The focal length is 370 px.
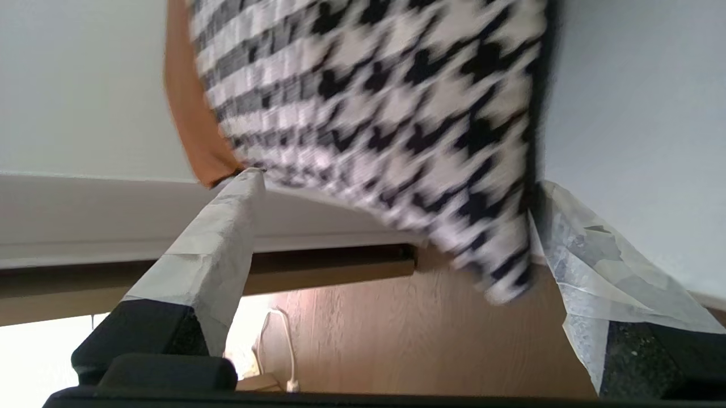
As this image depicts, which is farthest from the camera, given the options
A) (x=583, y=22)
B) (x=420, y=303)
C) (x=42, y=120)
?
(x=420, y=303)

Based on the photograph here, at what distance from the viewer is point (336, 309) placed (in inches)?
51.07

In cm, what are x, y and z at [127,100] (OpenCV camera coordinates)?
(-31.0, -13.8, 46.3)

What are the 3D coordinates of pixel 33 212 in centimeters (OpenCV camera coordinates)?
(-40.4, 0.6, 43.1)

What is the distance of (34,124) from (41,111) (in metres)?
0.017

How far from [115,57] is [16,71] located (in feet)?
0.324

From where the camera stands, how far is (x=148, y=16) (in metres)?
0.463

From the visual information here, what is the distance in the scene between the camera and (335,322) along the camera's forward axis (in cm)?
131.0

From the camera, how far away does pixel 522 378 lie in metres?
0.721

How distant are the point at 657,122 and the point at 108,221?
0.752m

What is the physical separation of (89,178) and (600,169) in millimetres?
713

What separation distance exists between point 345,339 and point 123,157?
98.3cm

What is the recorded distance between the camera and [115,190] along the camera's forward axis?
0.473 m

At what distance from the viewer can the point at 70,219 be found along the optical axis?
17.85 inches

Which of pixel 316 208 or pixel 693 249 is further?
pixel 316 208

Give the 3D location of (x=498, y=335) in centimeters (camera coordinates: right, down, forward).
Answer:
(27.8, 27.3, 76.4)

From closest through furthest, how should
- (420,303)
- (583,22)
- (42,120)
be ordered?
(42,120) < (583,22) < (420,303)

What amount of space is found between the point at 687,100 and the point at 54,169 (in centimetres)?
79.8

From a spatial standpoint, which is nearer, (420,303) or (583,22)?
(583,22)

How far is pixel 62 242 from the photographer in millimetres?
453

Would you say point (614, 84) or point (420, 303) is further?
point (420, 303)

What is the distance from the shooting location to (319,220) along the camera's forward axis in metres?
0.677

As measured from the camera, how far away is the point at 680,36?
0.468 m
